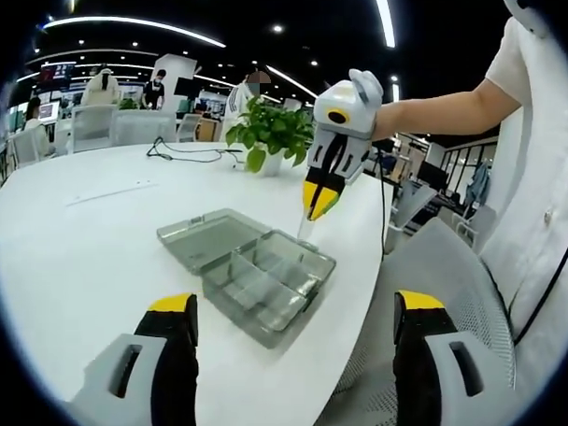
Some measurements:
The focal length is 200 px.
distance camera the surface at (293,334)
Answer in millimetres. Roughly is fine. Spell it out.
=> two hundred two millimetres
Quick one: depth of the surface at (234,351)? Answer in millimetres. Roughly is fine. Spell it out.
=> one hundred sixty-four millimetres
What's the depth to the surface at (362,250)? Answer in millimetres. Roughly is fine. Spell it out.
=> four hundred twenty millimetres
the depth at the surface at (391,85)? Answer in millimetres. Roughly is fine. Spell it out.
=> three thousand three hundred three millimetres
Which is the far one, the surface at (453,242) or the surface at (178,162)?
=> the surface at (178,162)
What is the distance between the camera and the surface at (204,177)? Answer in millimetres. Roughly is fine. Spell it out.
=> five hundred ninety-two millimetres
